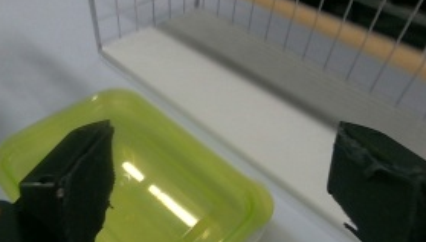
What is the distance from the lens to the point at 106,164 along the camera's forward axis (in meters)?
0.09

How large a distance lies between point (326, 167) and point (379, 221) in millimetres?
188

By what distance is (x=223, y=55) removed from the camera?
364 millimetres

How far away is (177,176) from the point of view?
10.18 inches

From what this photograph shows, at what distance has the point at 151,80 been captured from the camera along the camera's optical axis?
0.32m

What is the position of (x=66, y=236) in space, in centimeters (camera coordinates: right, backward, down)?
(-3.0, -6.5, 2.4)

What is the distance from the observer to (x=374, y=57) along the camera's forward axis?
0.39m

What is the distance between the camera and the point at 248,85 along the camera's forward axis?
33.0 centimetres

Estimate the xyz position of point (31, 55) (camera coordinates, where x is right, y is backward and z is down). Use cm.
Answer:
(-20.4, -35.7, -7.3)

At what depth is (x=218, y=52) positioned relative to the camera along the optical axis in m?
0.37

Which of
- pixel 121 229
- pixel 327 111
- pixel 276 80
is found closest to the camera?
pixel 121 229

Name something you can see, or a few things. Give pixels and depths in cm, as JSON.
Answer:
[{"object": "box", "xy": [171, 206], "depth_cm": 24.0}]

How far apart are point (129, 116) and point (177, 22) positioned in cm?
19.6

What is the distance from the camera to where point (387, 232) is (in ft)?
0.26

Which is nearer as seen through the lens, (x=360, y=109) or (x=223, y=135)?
(x=223, y=135)

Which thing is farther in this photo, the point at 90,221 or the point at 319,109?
the point at 319,109

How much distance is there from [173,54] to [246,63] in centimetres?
7.9

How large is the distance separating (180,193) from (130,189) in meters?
0.04
